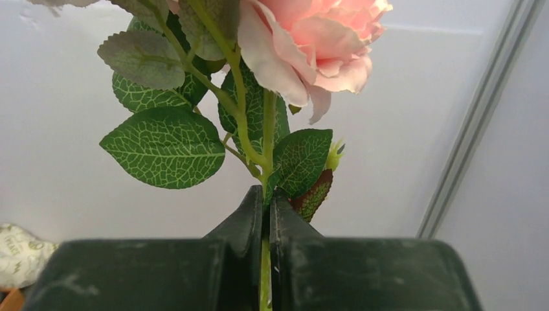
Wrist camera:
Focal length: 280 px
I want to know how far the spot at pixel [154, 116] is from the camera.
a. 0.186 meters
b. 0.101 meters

b

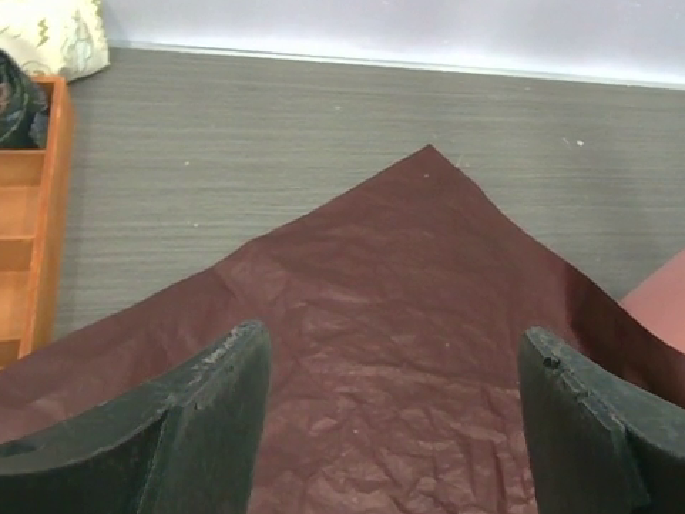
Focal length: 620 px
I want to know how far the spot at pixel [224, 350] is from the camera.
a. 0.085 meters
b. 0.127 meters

b

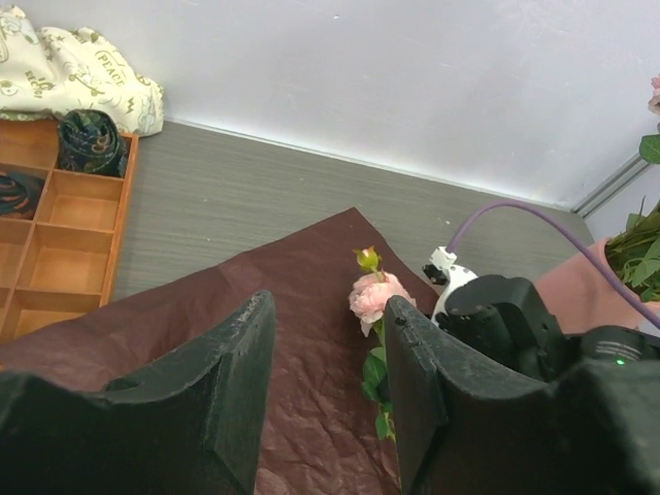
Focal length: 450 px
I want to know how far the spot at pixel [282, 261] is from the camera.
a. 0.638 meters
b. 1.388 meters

a

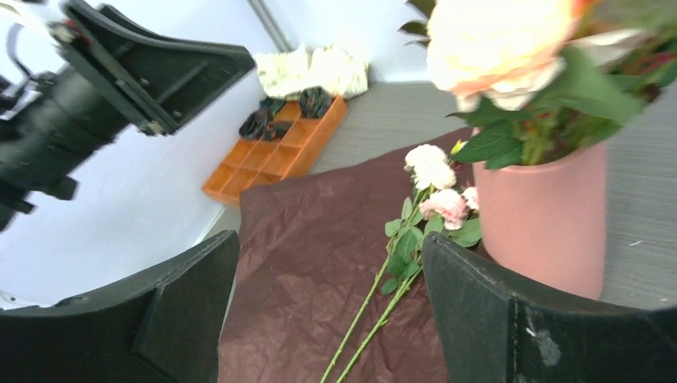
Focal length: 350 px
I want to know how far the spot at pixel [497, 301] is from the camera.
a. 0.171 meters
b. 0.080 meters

b

